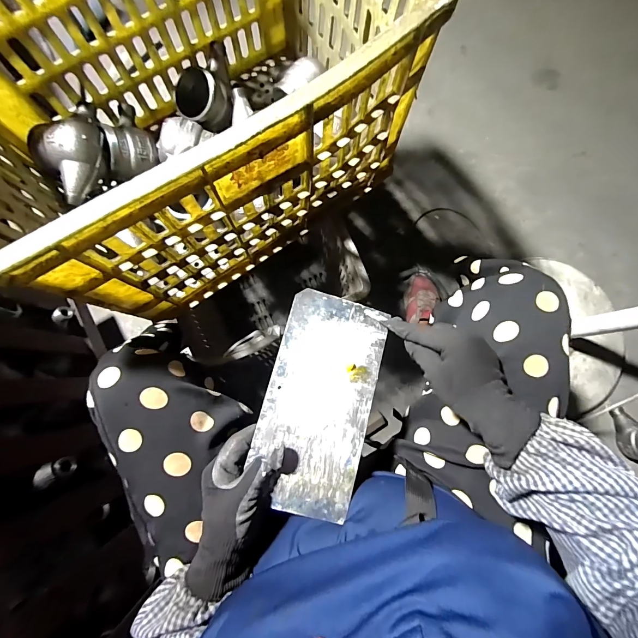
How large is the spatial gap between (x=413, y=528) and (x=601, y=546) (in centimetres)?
14.9

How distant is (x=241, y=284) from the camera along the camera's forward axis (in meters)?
0.834

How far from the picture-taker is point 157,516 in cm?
35.5

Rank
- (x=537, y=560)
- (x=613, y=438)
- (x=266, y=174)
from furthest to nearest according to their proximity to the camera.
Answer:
(x=613, y=438)
(x=266, y=174)
(x=537, y=560)

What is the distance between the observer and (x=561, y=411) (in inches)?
15.63

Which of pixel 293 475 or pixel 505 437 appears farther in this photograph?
pixel 293 475

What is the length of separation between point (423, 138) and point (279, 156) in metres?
0.766

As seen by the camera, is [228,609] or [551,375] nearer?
[228,609]

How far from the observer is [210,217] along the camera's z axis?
0.363 metres

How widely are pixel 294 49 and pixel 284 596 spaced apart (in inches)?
30.69

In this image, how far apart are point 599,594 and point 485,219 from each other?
824 mm

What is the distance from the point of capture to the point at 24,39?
406 millimetres

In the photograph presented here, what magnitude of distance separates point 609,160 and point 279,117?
3.677ft

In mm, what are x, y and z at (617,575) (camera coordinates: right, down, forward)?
(231, 198, 258)

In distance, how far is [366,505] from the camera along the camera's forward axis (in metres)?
0.353

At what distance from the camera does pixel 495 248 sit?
87.1 centimetres

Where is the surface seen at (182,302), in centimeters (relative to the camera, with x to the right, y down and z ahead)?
(-22.1, -2.6, 54.0)

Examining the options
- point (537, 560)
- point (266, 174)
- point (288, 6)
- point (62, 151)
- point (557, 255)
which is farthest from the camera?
point (557, 255)

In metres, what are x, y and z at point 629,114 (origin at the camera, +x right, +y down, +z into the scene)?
(0.914, -0.603, 0.983)

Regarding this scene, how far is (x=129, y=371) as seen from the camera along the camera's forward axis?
0.369m

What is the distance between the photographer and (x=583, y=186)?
95.2 centimetres

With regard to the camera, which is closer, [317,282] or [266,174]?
[266,174]

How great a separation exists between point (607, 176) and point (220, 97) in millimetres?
1052
